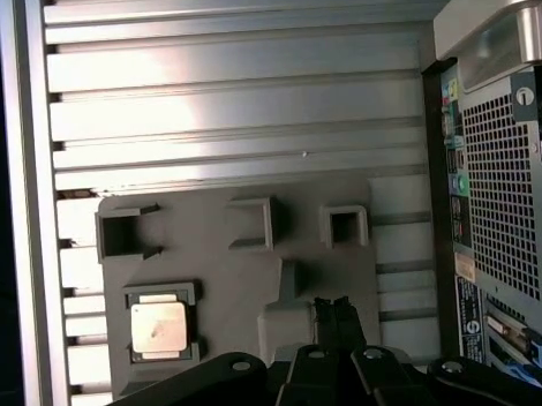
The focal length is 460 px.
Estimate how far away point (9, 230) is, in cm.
118.6
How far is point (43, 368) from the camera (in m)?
0.369
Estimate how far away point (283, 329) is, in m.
0.228
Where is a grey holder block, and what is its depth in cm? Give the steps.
Location: (343, 224)
Edges: (321, 228), (367, 225)
Apparent size = sqrt((367 - 321)**2 + (228 - 225)**2) = 46 px
Actual size ~ 3.3 cm
Distance = focal length * actual size / apparent size = 460 * 3.3 / 46 = 33.0 cm
